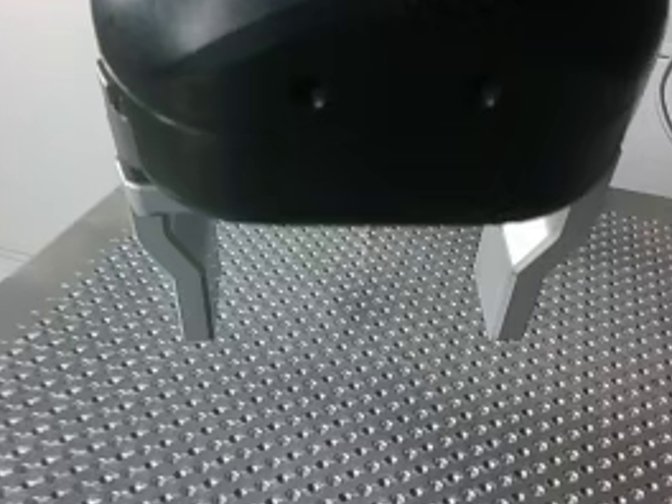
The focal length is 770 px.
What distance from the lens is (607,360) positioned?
0.605 meters

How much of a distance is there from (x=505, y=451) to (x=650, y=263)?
1.038ft

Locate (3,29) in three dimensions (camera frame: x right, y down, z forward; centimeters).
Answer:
(-66.9, -44.9, 155.0)

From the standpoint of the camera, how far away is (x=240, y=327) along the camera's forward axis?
59.8 cm

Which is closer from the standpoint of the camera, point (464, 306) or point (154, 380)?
point (154, 380)

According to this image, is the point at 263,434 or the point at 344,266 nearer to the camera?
the point at 263,434

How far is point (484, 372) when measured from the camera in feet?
1.903

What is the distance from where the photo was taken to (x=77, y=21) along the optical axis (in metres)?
1.498

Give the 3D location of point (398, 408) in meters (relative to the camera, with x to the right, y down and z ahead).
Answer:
(0.043, 0.109, 0.536)

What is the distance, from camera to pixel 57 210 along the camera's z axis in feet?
5.787

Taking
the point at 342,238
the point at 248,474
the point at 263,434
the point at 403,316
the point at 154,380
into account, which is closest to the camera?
the point at 248,474

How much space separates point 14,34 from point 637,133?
3.893 feet

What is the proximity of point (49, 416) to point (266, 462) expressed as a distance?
0.146 metres

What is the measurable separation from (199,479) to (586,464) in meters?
0.250

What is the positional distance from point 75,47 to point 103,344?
1.131m

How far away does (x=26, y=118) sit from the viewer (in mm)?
1650

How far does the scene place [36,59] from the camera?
1567 millimetres

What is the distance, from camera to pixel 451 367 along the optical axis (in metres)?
0.580

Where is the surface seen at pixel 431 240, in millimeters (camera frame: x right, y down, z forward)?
(90, -11, 739)

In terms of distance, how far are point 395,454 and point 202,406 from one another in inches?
5.28

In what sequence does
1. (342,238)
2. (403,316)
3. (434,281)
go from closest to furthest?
(403,316)
(434,281)
(342,238)

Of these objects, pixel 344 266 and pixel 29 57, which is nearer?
pixel 344 266

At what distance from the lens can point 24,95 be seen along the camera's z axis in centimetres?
162.4
